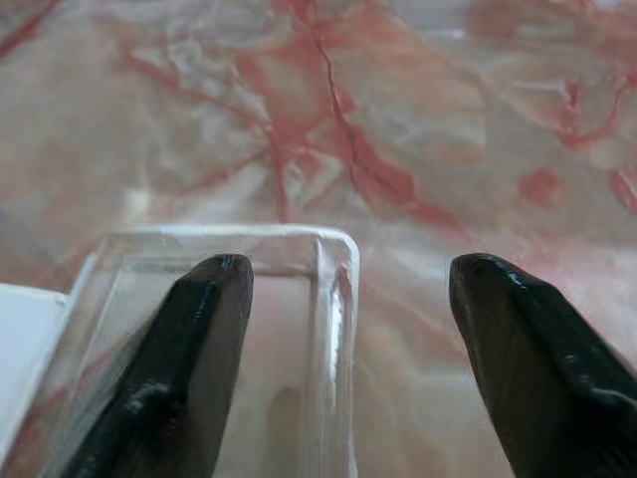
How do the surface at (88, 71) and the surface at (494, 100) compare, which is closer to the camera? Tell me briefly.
the surface at (494, 100)

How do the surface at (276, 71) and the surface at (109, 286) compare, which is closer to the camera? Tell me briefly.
the surface at (109, 286)

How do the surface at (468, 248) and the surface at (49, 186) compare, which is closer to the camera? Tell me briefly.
the surface at (468, 248)

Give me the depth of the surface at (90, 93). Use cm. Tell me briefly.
27.3 cm, roughly.

